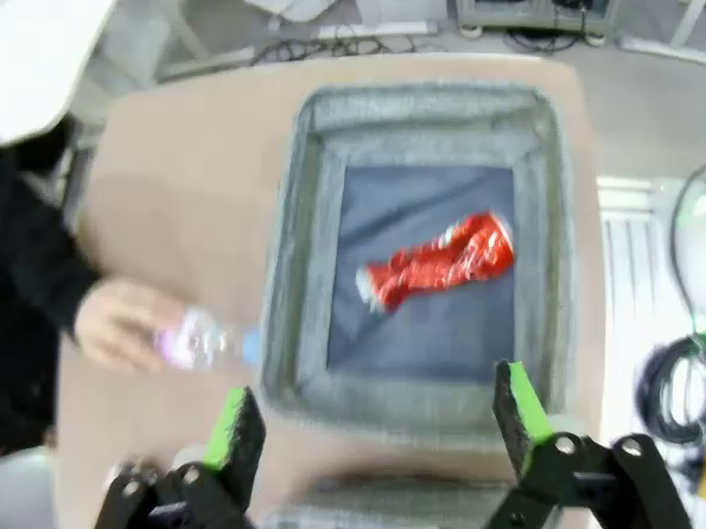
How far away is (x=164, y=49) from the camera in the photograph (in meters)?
1.648

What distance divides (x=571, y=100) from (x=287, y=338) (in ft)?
1.222

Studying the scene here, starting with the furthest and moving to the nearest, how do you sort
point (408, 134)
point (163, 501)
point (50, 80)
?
point (50, 80), point (408, 134), point (163, 501)

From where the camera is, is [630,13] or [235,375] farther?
[630,13]

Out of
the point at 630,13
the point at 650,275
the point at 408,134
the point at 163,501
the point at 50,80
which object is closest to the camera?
the point at 163,501

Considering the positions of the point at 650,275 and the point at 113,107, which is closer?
the point at 650,275

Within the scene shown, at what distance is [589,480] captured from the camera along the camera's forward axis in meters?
0.081

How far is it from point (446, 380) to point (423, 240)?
0.124m

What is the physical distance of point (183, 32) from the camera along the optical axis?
4.896ft

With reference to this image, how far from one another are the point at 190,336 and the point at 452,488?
25.2cm

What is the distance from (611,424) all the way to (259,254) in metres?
0.447

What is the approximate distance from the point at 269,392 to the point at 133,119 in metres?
0.418

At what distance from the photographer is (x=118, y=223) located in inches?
18.04

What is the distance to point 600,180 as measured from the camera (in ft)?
1.618

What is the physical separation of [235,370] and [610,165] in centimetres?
122.5

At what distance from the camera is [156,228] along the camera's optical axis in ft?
1.460

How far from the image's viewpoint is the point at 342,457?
352 mm

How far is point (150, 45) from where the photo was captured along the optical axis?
155.7cm

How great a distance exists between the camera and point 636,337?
17.30 inches

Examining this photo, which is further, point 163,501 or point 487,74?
point 487,74

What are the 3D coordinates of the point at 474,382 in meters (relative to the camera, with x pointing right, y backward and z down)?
(0.100, -0.338, 0.097)

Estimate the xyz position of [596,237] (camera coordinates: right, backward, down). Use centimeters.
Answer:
(22.3, -35.3, -2.5)

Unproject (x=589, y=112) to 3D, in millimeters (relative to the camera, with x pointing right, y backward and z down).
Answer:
(753, -1178, -491)
